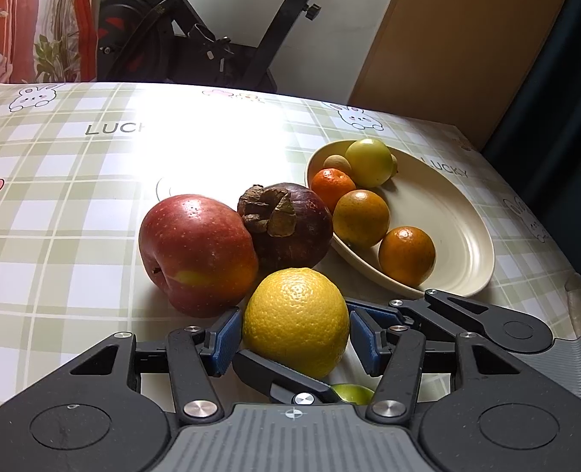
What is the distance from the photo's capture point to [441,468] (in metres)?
0.04

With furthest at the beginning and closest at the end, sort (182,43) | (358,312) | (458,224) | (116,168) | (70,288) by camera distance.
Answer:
(182,43) → (458,224) → (116,168) → (70,288) → (358,312)

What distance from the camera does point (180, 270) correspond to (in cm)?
14.4

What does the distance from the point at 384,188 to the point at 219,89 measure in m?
0.26

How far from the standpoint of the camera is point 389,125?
1.522ft

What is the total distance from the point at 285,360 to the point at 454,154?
47.9 cm

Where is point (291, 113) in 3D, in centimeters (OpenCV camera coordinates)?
(0.1, -15.8, 39.5)

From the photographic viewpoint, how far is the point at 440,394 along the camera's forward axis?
7.10 inches

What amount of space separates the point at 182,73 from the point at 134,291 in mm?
1065

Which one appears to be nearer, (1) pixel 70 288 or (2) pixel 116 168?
(1) pixel 70 288

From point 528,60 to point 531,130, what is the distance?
151 millimetres

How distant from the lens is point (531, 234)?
37.5cm

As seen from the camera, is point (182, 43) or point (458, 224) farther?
point (182, 43)

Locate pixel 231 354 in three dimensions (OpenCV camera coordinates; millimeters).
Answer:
(-23, 45, 116)

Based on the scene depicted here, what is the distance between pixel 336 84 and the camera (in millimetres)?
1256

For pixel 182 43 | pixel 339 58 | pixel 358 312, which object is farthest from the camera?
pixel 339 58

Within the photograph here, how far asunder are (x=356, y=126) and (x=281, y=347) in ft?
1.20

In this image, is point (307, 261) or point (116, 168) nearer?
point (307, 261)

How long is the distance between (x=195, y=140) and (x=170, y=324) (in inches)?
7.66

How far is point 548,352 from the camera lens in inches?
4.30

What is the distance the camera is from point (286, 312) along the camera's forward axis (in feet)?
0.44

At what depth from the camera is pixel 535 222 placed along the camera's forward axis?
41.2 centimetres

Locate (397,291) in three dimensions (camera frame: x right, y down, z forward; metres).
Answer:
(0.074, 0.038, 0.212)
